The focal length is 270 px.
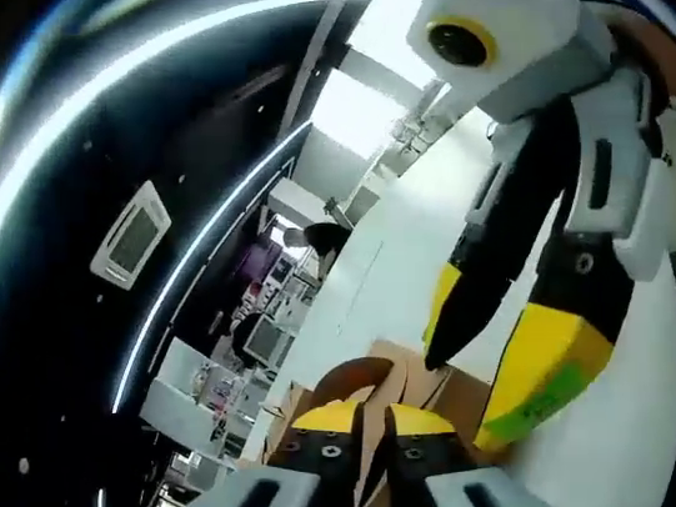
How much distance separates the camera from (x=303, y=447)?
65 mm

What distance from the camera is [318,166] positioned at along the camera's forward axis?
559.6cm

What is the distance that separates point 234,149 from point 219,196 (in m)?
0.836

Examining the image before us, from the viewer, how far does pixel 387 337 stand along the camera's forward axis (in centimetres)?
35.7

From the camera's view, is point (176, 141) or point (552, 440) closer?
point (552, 440)

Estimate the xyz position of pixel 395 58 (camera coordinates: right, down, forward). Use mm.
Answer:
(803, -3236, 3357)

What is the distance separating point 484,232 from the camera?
9.7cm

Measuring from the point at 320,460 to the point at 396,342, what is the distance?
11.31 inches

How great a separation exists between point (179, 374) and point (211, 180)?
297.6 cm

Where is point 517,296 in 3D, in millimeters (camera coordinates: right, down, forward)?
(150, 33, 181)

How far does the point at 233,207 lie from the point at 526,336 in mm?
5155

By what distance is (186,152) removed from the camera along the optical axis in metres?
2.506

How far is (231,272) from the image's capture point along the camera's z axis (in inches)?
237.73

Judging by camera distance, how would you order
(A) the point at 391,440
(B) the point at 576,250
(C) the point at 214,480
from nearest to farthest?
(B) the point at 576,250 → (A) the point at 391,440 → (C) the point at 214,480

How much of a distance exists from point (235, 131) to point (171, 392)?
15.032 ft

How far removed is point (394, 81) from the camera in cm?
369.0

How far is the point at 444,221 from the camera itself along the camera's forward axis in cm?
40.9

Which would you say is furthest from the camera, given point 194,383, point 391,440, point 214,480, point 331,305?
point 194,383

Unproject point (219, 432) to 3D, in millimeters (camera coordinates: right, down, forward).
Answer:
(-1794, 2454, 2837)

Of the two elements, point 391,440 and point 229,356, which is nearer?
point 391,440

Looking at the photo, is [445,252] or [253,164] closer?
[445,252]

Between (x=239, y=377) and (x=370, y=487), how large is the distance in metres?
4.072

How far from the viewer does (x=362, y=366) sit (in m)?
0.143
